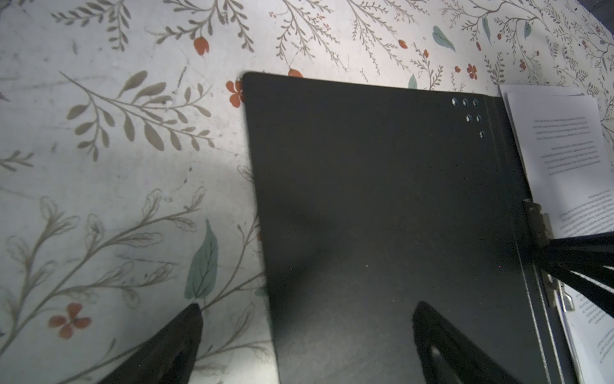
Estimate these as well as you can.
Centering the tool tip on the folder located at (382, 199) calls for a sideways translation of 5.5 cm to the right.
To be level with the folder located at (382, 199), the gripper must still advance 7.2 cm.
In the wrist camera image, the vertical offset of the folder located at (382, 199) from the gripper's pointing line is 1.5 cm up.
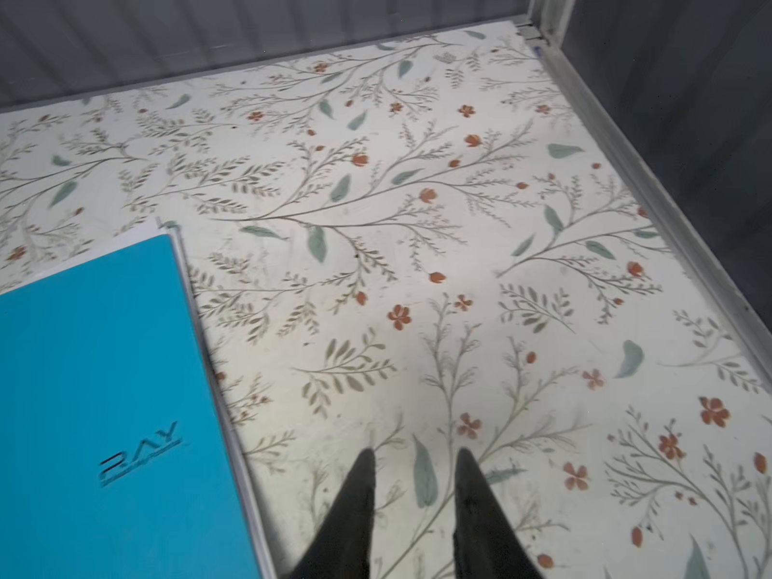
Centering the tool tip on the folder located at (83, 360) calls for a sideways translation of 21.4 cm to the left.
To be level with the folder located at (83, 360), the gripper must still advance 10.8 cm.
